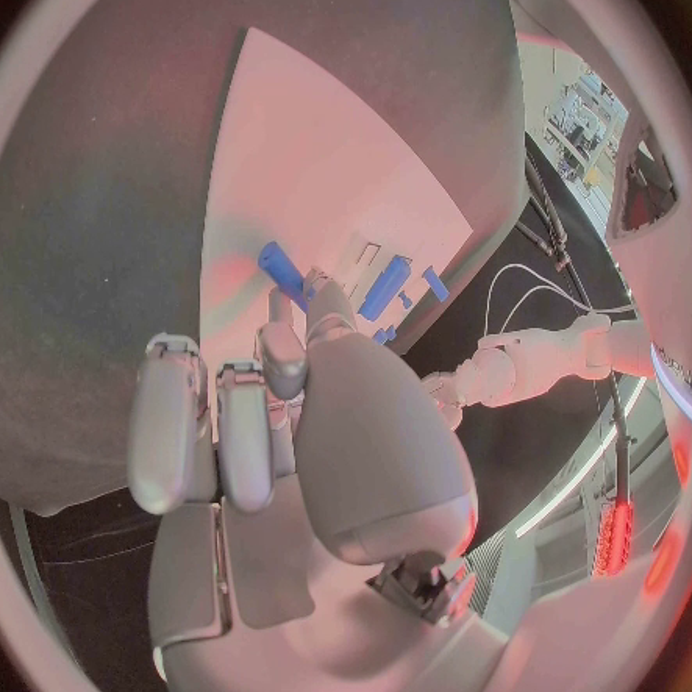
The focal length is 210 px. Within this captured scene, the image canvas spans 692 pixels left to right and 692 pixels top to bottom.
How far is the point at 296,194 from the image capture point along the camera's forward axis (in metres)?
0.104

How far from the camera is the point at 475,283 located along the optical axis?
694mm

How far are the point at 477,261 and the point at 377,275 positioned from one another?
1.587ft

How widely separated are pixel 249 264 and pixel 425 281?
304 mm

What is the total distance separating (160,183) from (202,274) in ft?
0.160

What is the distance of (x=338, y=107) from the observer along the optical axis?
0.080 meters

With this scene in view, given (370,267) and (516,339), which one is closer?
(370,267)

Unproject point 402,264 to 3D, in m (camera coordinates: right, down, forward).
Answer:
(0.053, -0.060, 0.187)

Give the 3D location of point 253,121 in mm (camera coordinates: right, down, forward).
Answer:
(-37, -77, 64)

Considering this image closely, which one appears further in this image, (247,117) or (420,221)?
(420,221)

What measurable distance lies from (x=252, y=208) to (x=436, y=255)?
0.273m

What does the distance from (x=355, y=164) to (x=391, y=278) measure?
0.096 m

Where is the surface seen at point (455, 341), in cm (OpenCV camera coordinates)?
(43.5, -1.4, 78.0)

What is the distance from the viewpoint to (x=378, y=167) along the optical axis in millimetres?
123

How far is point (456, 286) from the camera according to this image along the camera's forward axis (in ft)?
1.862

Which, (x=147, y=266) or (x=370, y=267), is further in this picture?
(x=370, y=267)

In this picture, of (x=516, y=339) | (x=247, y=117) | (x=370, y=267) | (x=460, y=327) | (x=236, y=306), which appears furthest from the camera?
(x=460, y=327)

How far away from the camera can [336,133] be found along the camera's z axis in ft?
0.296

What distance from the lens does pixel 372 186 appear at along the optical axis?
132 mm

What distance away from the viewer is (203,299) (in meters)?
0.111

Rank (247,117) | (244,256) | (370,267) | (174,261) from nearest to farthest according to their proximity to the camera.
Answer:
(247,117), (174,261), (244,256), (370,267)

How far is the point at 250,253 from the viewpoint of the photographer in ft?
0.369

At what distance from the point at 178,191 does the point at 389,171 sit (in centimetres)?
13.1
